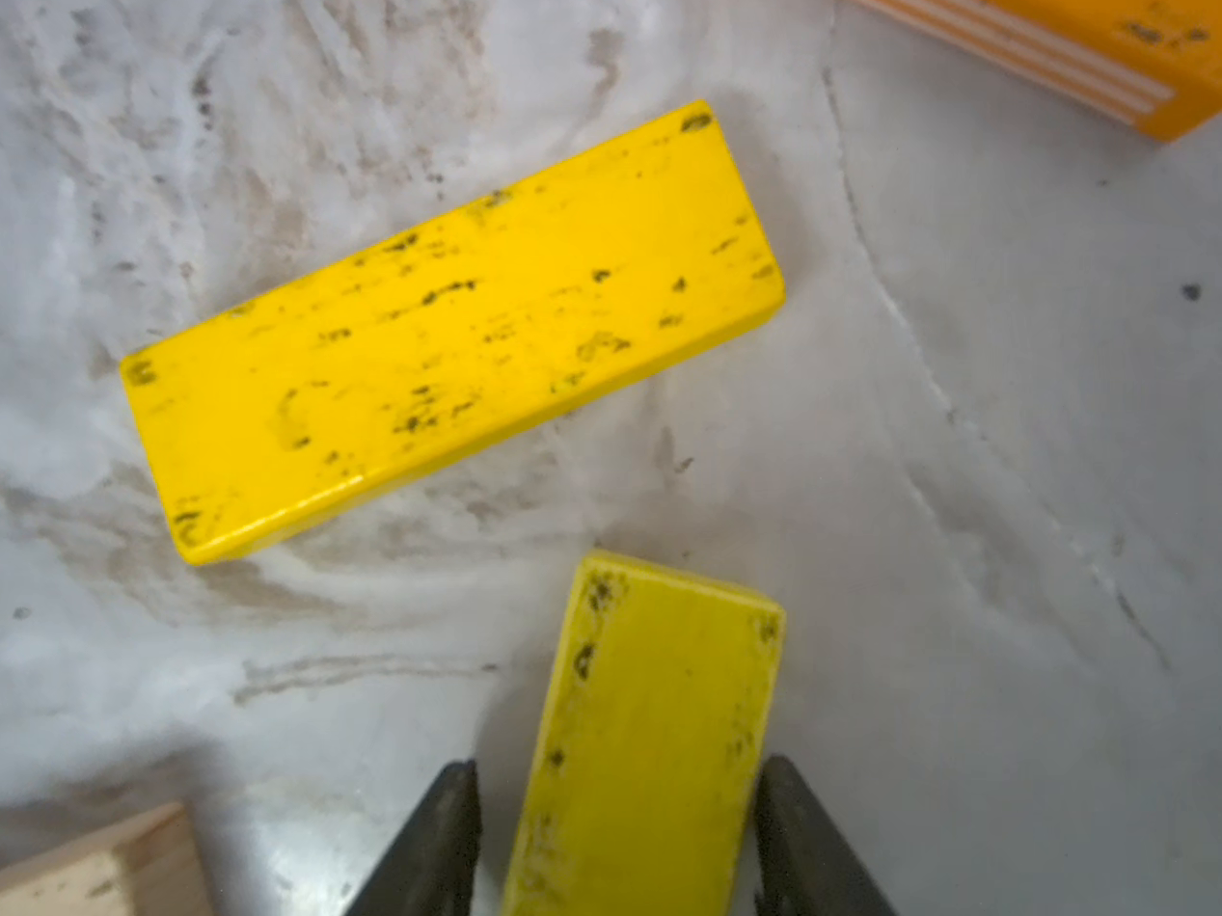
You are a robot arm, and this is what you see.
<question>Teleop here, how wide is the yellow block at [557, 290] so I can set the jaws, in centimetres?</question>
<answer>My estimate is 3.1 cm.</answer>
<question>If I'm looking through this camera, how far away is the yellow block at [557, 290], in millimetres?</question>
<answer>Roughly 90 mm.</answer>
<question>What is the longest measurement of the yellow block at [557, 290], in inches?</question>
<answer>Estimated 3.5 in.</answer>
